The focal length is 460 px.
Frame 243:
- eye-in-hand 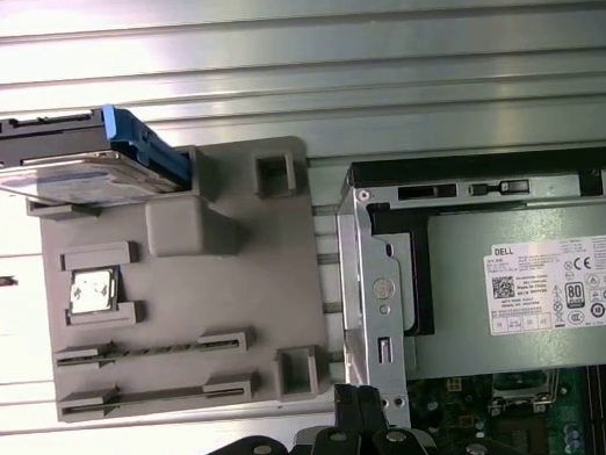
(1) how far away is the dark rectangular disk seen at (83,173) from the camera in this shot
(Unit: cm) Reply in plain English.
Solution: The depth of the dark rectangular disk seen at (83,173) is 25.6 centimeters.
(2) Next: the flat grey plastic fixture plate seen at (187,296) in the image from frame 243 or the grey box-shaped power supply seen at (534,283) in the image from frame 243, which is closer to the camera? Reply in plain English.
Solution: For the flat grey plastic fixture plate seen at (187,296) in the image from frame 243 versus the grey box-shaped power supply seen at (534,283) in the image from frame 243, closer to the camera is the grey box-shaped power supply.
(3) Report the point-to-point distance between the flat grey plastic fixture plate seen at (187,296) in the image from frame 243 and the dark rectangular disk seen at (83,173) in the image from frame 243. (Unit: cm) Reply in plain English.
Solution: Going straight from the flat grey plastic fixture plate seen at (187,296) in the image from frame 243 to the dark rectangular disk seen at (83,173) in the image from frame 243 covers 14.3 centimeters.
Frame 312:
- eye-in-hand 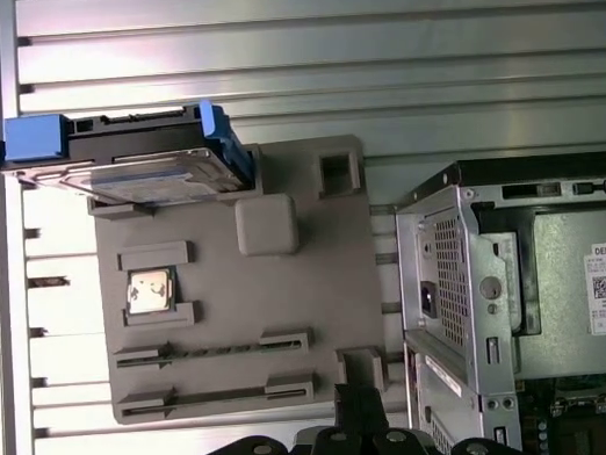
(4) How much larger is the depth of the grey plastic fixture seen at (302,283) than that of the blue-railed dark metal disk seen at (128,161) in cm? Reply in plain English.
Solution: With the blue-railed dark metal disk seen at (128,161) set to zero depth, the grey plastic fixture seen at (302,283) sits at 13.3 centimeters.
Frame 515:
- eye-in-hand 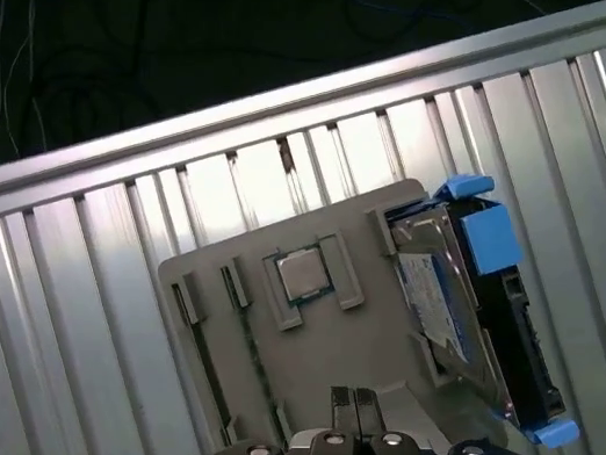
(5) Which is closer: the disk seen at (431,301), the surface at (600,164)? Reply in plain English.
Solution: In this photo, of the disk seen at (431,301) and the surface at (600,164), the one closer to the camera is the disk seen at (431,301).
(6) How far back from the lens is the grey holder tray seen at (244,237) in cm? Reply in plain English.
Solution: The grey holder tray seen at (244,237) sits 34.1 centimeters from the camera.
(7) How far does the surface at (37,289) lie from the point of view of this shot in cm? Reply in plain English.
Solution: The distance between the lens and the surface at (37,289) is 34.8 centimeters.
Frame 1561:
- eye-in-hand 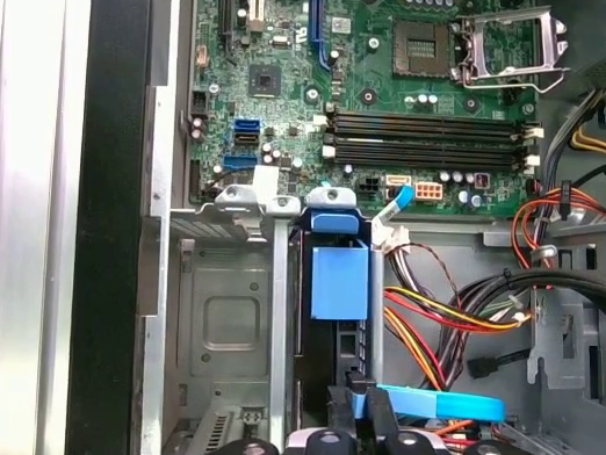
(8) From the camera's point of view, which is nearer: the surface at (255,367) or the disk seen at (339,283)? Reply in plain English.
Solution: Between the surface at (255,367) and the disk seen at (339,283), the lens is nearest to the disk seen at (339,283).
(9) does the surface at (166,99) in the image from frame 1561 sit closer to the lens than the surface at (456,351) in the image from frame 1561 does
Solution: yes
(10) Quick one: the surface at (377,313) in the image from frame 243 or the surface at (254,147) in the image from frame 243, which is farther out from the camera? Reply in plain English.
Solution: Of the surface at (254,147) in the image from frame 243 and the surface at (377,313) in the image from frame 243, the camera is farther from the surface at (254,147) in the image from frame 243.
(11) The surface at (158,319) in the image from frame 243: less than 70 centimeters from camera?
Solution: yes
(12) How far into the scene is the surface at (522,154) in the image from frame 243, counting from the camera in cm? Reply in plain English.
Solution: The surface at (522,154) in the image from frame 243 lies at roughly 20.5 centimeters from the camera.
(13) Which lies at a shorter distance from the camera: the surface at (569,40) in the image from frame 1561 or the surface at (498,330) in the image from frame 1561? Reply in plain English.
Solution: For the surface at (569,40) in the image from frame 1561 versus the surface at (498,330) in the image from frame 1561, closer to the camera is the surface at (498,330) in the image from frame 1561.
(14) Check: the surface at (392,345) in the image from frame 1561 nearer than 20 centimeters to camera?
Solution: no
